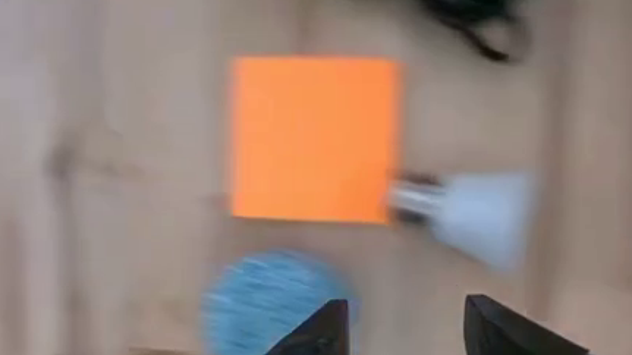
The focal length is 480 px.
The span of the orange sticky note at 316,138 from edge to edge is 8.3 cm.
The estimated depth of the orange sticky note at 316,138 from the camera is 22.2 cm.
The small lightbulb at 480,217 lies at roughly 18.6 cm from the camera.
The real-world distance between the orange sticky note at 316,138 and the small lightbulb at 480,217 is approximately 8.6 cm.
